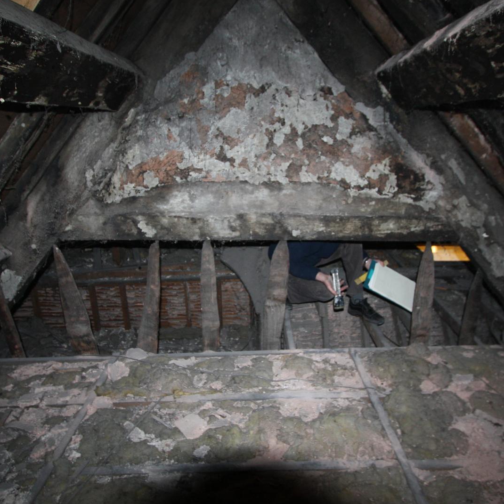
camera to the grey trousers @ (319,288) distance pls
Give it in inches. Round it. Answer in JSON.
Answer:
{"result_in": 94}
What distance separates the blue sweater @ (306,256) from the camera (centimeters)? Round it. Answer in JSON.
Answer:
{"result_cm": 234}
